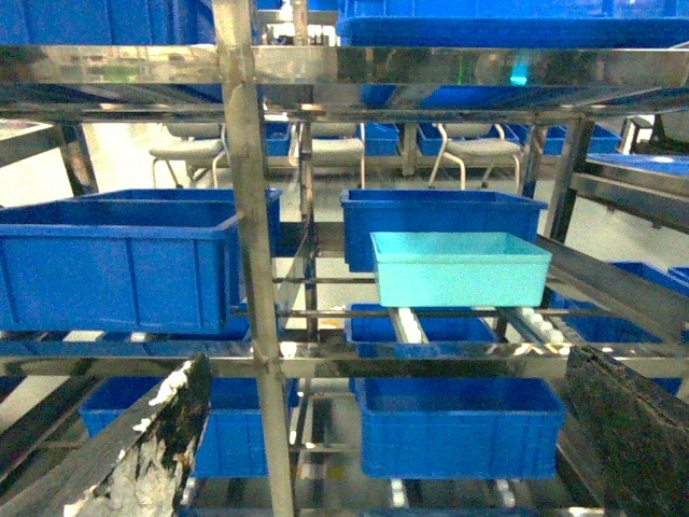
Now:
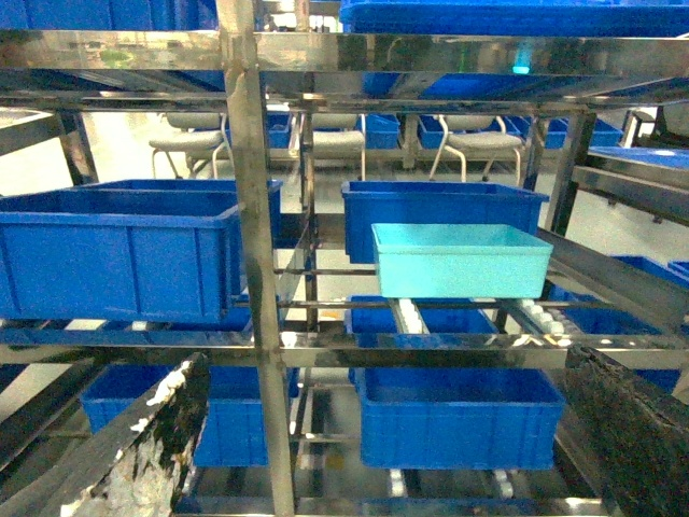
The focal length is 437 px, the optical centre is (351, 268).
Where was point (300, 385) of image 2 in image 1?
[301, 393]
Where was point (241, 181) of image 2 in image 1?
[240, 190]
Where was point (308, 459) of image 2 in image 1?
[308, 469]
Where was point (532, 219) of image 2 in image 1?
[531, 226]
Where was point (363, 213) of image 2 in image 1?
[362, 222]
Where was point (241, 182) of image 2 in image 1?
[240, 191]
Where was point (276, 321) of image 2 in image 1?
[275, 330]
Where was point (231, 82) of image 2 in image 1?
[230, 95]
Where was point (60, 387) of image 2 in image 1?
[59, 398]
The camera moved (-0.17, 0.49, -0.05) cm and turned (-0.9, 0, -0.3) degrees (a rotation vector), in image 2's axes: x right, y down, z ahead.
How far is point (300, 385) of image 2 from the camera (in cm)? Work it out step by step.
Same point in image 1: (301, 393)
Lens distortion: small
With the camera's turn undone = (301, 393) rotated by (0.9, 0, 0.3) degrees = (301, 385)
Disparity in x = 301 − 300 = 1 px, too small to triangulate
Depth by eye ≈ 119.4 cm
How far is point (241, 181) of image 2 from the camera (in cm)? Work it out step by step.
Same point in image 1: (240, 190)
Lens distortion: small
With the camera's turn undone = (240, 190) rotated by (0.9, 0, 0.3) degrees = (240, 182)
Disparity in x = 240 − 241 = -1 px, too small to triangulate
Depth by eye ≈ 53.3 cm
